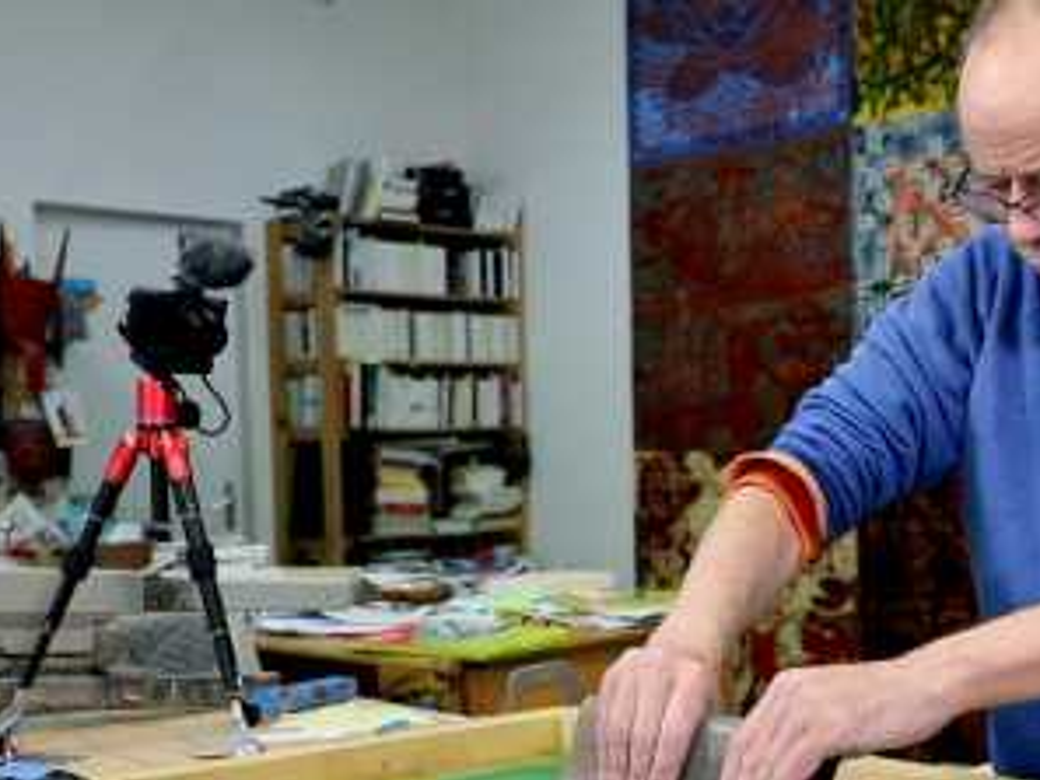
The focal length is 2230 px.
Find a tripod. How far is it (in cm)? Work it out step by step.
Pixel: (197, 547)
Endpoints: (5, 746), (169, 376)
Size in pixels = sqrt((169 - 5)**2 + (746 - 376)**2) = 405 px
Real size ~ 46.2 cm
Depth = focal length * real size / size in pixels = 2230 * 46.2 / 405 = 254.4 cm
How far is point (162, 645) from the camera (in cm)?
255.1
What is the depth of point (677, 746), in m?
1.48
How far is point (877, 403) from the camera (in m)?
1.93
